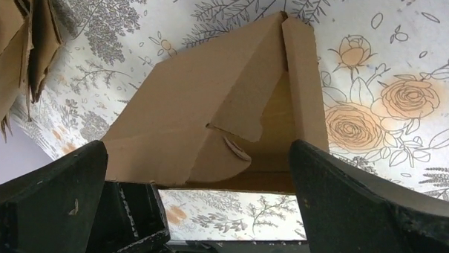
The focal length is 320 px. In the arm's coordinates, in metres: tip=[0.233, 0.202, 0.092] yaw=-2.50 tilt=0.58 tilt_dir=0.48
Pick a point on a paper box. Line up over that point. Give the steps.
Paper box: at (225, 102)
Where the gripper would land: (276, 51)
Error right in the picture ≈ 0.008 m (measured parallel to the ground, though from here the point appears left of the landing spot)
Error up in the picture ≈ 0.026 m (measured parallel to the ground, though from here the point appears below the landing spot)
Picture right, in the arm's axes = (cos(yaw), sin(yaw)) = (cos(-2.50), sin(-2.50)) = (-0.801, -0.598)
Picture up, in the arm's axes = (-sin(yaw), cos(yaw)) = (0.598, -0.801)
Move = error right × picture right + error up × picture up = 0.008 × (-0.801, -0.598) + 0.026 × (0.598, -0.801) = (0.009, -0.026) m
Target = tip + move = (0.233, 0.202) + (0.009, -0.026) = (0.242, 0.176) m
Length of the move = √(0.009² + (-0.026)²) = 0.028 m
Lined up already (within 0.02 m)? 0.028 ≥ 0.02, so no
